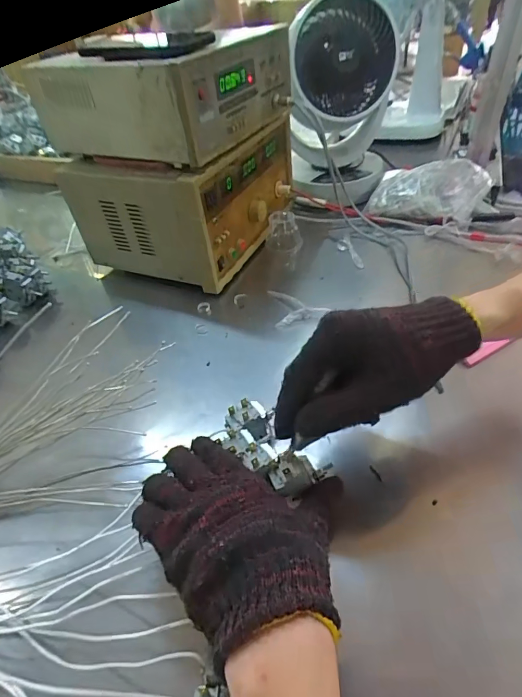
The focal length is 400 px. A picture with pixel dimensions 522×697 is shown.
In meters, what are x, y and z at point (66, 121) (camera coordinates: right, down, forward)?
(-0.268, -0.313, 0.547)

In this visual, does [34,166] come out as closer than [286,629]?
No

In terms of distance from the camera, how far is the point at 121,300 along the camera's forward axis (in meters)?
0.608

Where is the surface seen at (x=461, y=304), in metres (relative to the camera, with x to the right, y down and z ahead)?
(0.146, -0.032, 0.287)

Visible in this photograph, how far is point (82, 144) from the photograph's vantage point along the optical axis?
1.885 feet

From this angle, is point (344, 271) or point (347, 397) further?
point (344, 271)

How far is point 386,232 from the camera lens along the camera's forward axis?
26.69 inches

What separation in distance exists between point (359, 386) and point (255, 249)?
1.404 feet

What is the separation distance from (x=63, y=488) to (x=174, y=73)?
1.400ft

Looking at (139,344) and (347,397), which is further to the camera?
(139,344)

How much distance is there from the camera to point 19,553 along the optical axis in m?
0.351

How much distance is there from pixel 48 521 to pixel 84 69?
1.609ft

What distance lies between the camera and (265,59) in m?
0.518

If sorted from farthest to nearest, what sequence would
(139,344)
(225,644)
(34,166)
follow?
(34,166)
(139,344)
(225,644)

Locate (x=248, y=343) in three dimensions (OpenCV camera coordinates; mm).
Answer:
(-17, -7, 520)

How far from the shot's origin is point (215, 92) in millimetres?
469

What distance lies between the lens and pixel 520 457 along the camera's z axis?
0.453 meters

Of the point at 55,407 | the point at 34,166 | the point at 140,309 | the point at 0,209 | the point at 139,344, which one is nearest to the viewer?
the point at 55,407

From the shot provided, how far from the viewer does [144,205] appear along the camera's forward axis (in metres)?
0.532

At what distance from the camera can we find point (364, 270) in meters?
0.623

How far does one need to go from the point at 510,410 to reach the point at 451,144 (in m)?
0.861

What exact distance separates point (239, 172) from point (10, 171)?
0.782 m

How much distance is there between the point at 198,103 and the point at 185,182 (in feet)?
0.277
